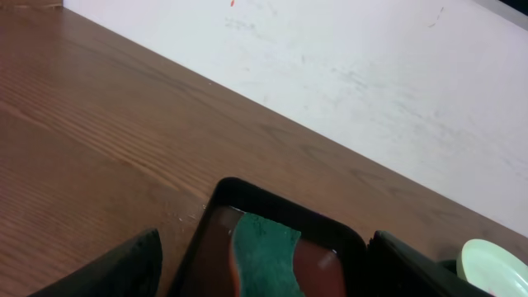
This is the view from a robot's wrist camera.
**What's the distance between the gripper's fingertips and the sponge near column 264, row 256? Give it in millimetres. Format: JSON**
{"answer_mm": 170}

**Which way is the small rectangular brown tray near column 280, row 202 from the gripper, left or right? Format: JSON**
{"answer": "right"}

